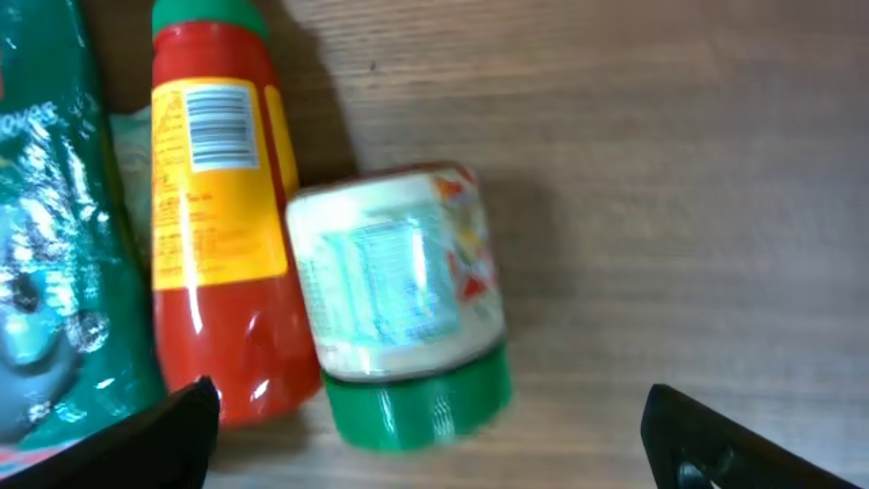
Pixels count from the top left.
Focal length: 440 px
**Can you tell me how I should move the hand, sideways, vertically and forward or back, to get to the bottle at pixel column 394, row 258?**
10 millimetres left, then 16 millimetres up, then 39 millimetres forward

